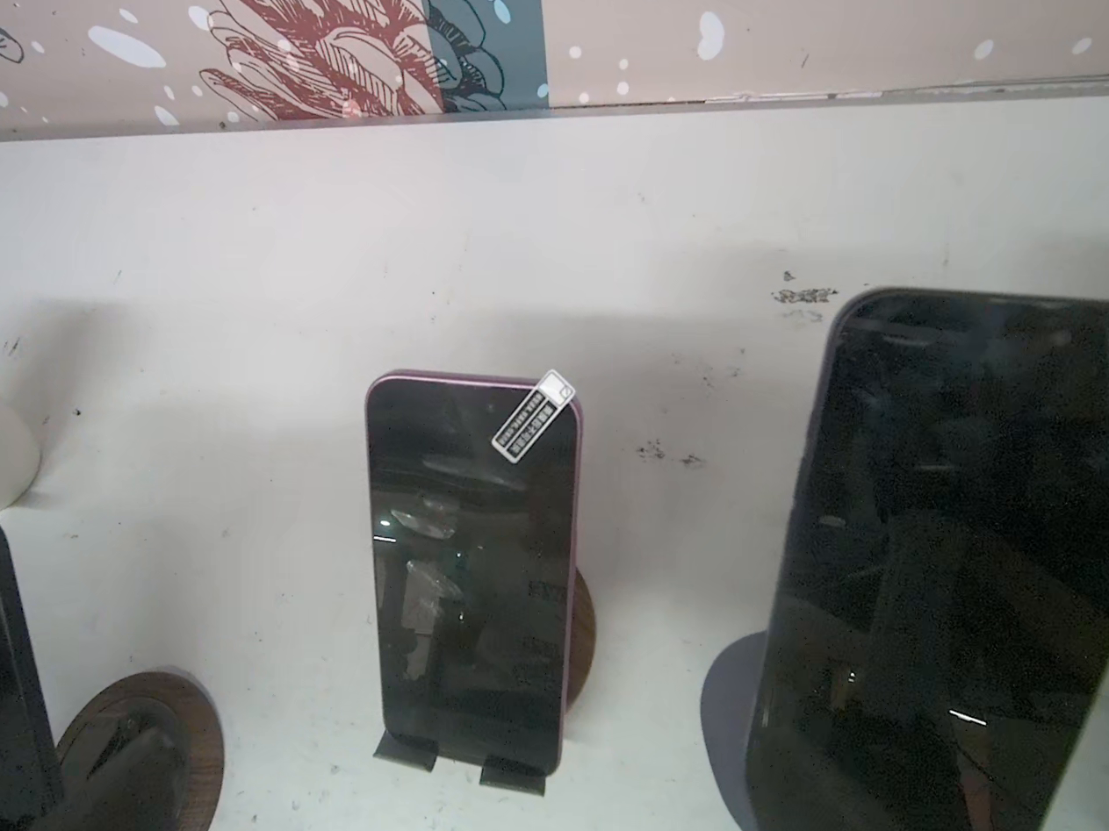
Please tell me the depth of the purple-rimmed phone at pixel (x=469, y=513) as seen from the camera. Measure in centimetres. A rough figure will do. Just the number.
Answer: 20
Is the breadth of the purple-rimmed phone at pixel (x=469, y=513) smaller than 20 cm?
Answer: yep
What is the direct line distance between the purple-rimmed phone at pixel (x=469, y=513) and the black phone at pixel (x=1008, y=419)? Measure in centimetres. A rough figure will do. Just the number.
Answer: 14
